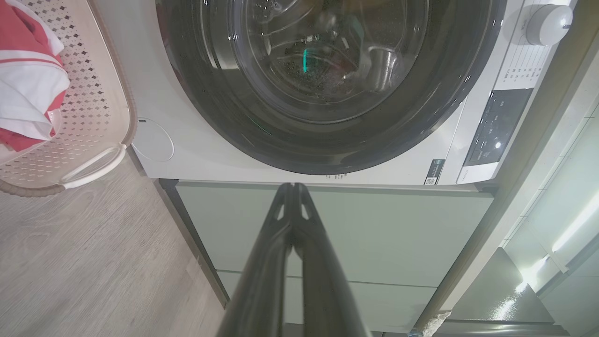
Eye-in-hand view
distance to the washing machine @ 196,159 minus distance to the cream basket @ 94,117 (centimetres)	14.8
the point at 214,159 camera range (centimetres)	54.8
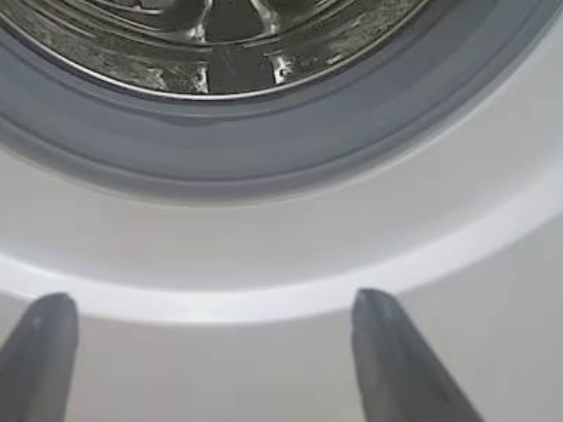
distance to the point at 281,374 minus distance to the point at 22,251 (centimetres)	6.3
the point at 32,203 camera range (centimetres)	37.8
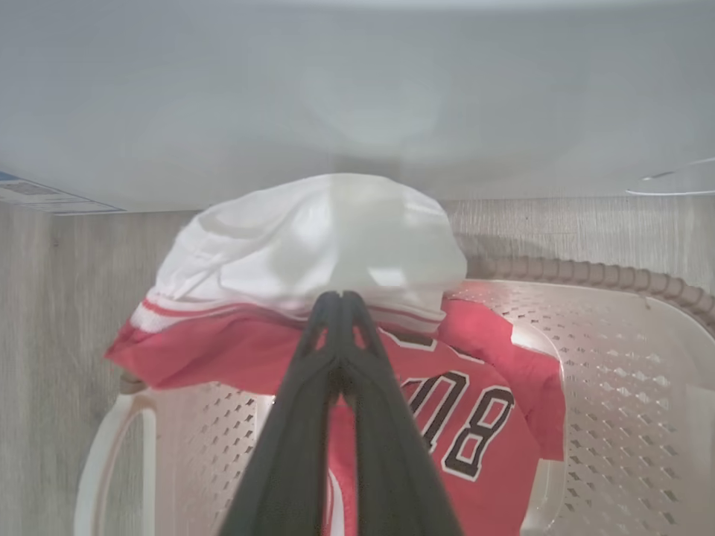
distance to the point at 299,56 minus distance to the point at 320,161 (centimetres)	-10.2
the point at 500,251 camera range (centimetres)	34.0
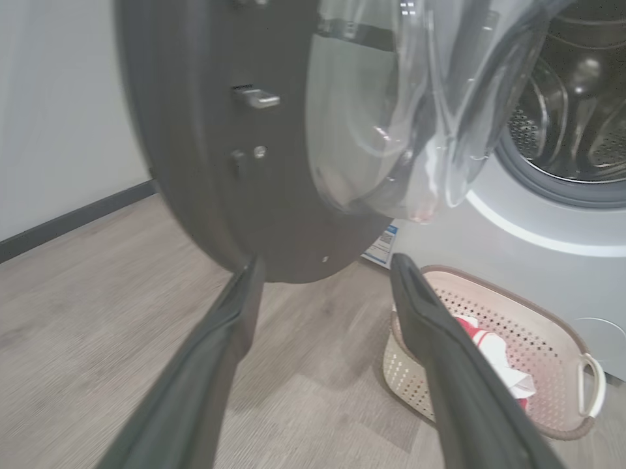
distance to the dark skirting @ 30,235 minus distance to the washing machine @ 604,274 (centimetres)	25.6
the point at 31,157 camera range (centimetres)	70.2
